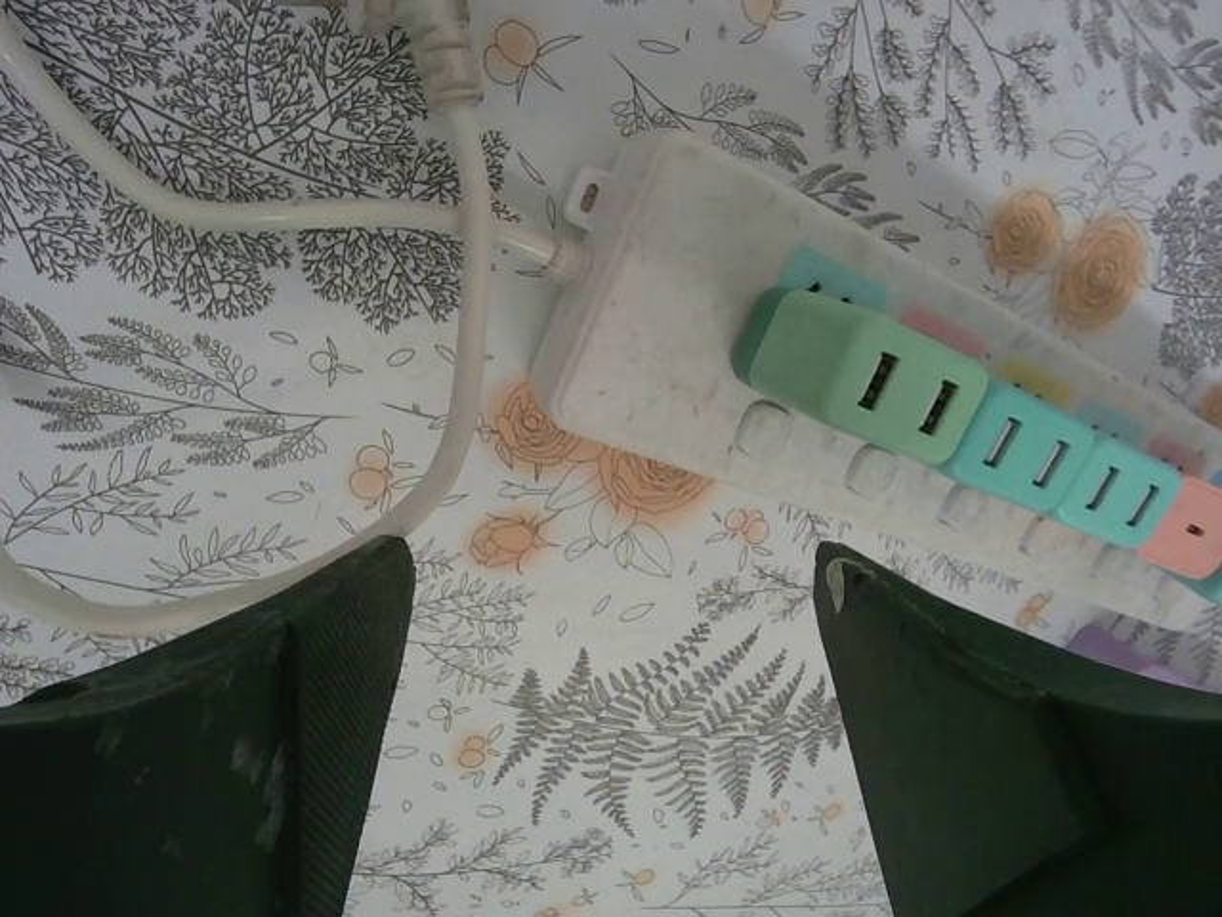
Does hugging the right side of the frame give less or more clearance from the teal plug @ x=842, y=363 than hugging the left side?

Less

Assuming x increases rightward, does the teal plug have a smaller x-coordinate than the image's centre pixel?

No

